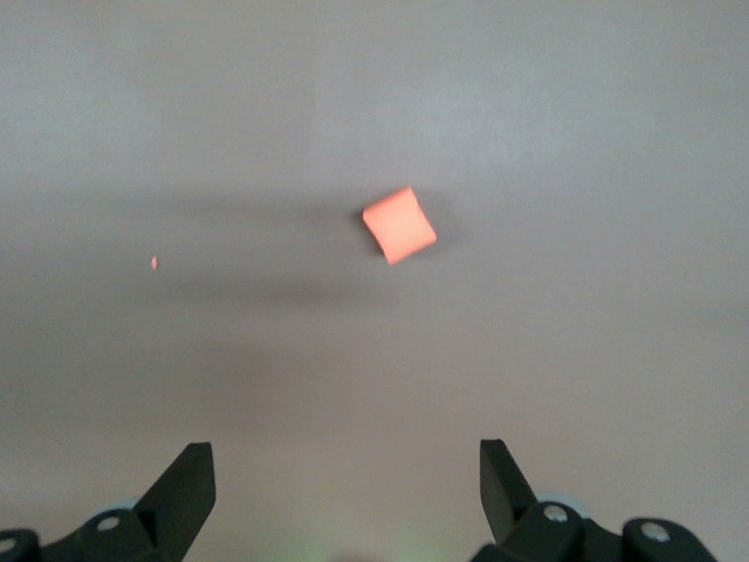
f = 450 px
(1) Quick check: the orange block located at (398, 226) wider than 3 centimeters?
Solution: Yes
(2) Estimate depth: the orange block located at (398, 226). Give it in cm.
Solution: Roughly 52.5 centimeters
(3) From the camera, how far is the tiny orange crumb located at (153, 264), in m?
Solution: Roughly 0.564 meters
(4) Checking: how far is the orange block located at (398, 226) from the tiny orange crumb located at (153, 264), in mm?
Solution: Roughly 310 millimeters
